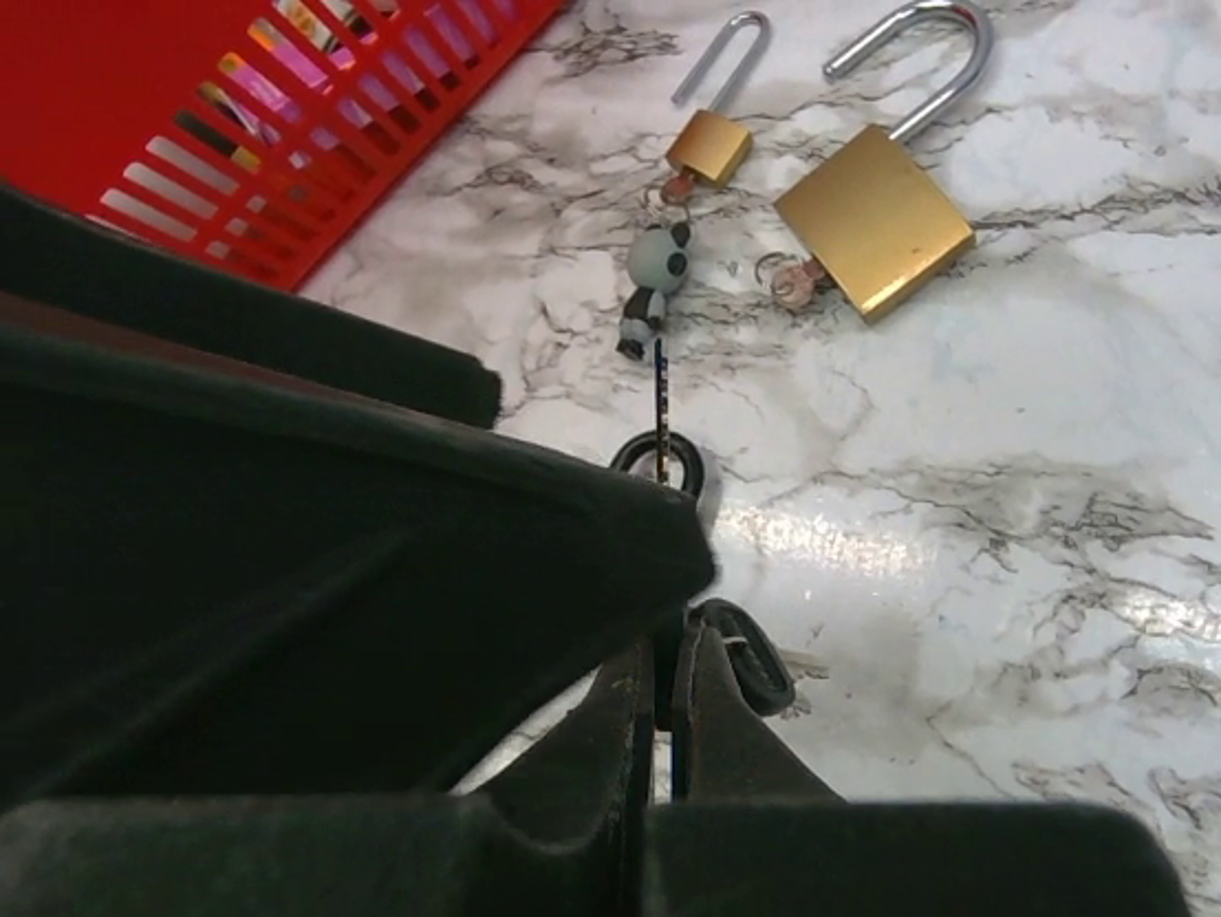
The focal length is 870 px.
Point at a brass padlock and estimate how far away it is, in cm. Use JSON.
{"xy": [873, 221], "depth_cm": 32.7}
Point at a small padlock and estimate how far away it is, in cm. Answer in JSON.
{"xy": [708, 153], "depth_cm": 36.7}
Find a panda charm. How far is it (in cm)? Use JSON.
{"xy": [657, 259], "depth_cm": 35.3}
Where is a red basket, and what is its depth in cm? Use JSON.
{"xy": [228, 131], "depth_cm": 36.1}
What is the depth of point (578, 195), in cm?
40.2
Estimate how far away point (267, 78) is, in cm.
35.3
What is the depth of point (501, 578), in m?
0.084
